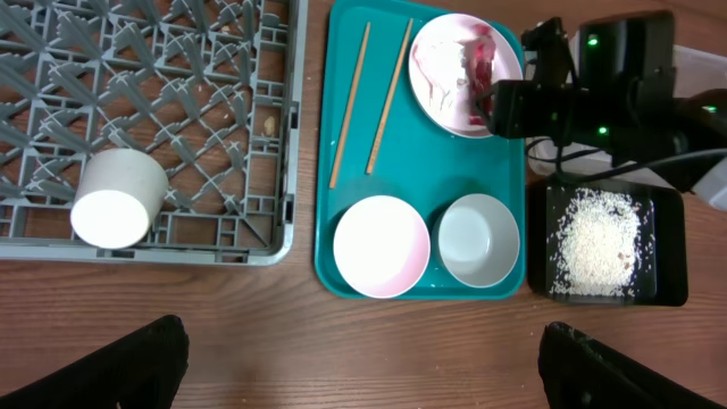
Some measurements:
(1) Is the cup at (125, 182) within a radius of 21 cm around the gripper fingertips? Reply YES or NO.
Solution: NO
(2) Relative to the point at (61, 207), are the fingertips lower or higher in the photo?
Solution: lower
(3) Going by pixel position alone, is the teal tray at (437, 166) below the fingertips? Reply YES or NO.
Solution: NO
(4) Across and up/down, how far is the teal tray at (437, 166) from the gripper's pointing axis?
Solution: right by 10.2 cm, down by 10.7 cm
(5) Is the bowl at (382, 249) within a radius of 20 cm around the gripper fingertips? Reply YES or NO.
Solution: NO
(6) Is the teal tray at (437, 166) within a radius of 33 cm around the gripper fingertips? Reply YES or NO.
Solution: NO
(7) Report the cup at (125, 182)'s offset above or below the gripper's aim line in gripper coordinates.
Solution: down by 5.0 cm
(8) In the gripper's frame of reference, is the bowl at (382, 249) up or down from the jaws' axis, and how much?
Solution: down by 18.1 cm
